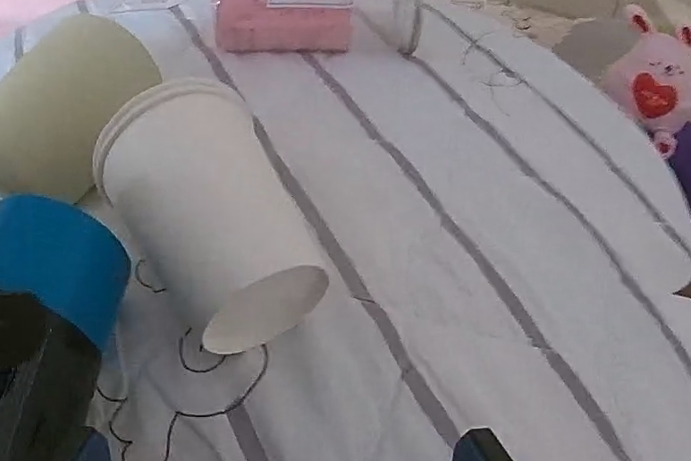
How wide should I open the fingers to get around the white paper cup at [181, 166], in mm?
Best guess: 56 mm.

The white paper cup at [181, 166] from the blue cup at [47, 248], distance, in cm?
About 5.6 cm.

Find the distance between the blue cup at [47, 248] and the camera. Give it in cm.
Approximately 17.4 cm.

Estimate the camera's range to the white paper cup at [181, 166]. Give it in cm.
About 19.3 cm from the camera.

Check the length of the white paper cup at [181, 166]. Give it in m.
It's 0.107 m long.

